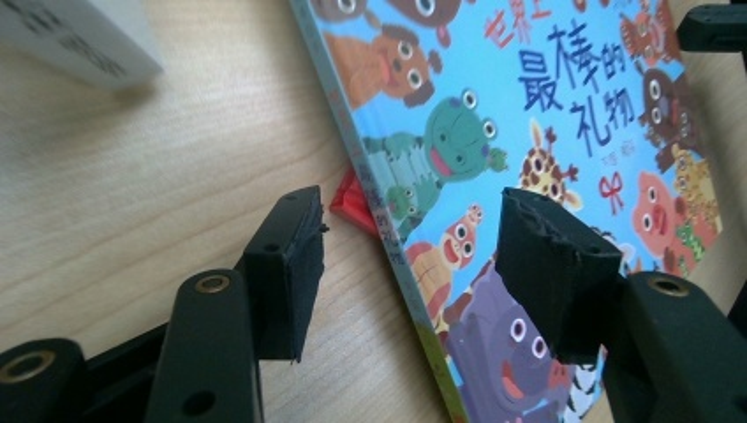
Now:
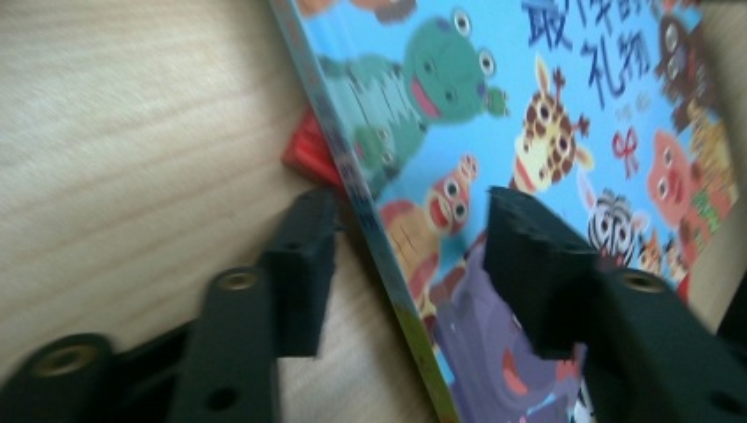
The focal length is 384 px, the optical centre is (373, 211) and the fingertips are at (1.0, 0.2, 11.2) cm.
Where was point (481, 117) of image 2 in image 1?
[485, 173]
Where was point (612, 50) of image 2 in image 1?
[598, 106]
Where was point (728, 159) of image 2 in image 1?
[712, 193]
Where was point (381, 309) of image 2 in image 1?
[406, 328]
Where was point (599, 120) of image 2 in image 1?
[587, 167]
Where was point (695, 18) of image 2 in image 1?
[678, 68]
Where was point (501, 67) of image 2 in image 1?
[501, 131]
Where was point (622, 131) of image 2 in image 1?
[608, 175]
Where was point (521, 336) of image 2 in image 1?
[519, 348]
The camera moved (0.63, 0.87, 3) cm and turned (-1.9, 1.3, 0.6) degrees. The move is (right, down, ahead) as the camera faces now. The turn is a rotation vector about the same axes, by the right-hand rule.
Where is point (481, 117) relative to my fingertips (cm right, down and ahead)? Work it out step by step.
Same point in image 1: (485, 173)
Lens distortion: small
Corrected for the turn = (485, 173) rotated by (1.9, -1.3, -0.6) degrees = (476, 159)
Parallax in y = 159 - 117 = 42 px
Pixels from centre = 159 - 211 = -52 px
Depth = (focal length * move down - pixels from centre * move ahead) / parallax = (384 * 0.87 - (-52) * 3) / 42 = (334.08 - (-156)) / 42 = 490.08 / 42 = 11.7 cm
Right of the camera = (x - centre x) * depth / focal length = (481 - 373) * 11.7 / 384 = 3.3 cm
Down from the camera = (y - centre y) * depth / focal length = (117 - 211) * 11.7 / 384 = -2.9 cm
Offset = (right, down, depth) - fingertips = (3.3, -2.9, 11.7) - (1.0, 0.2, 11.2) = (2.3, -3.1, 0.5) cm
If I closed now, would that point be between the fingertips? no
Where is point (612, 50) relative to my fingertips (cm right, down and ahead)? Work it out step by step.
Same point in image 1: (598, 106)
Lens distortion: small
Corrected for the turn = (598, 106) rotated by (1.9, -1.3, -0.6) degrees = (587, 91)
Parallax in y = 91 - 50 = 41 px
Pixels from centre = 91 - 211 = -120 px
Depth = (focal length * move down - pixels from centre * move ahead) / parallax = (384 * 0.87 - (-120) * 3) / 41 = (334.08 - (-360)) / 41 = 694.08 / 41 = 16.9 cm
Right of the camera = (x - centre x) * depth / focal length = (612 - 373) * 16.9 / 384 = 10.5 cm
Down from the camera = (y - centre y) * depth / focal length = (50 - 211) * 16.9 / 384 = -7.1 cm
Offset = (right, down, depth) - fingertips = (10.5, -7.1, 16.9) - (1.0, 0.2, 11.2) = (9.5, -7.3, 5.7) cm
If I closed now, would that point be between the fingertips? no
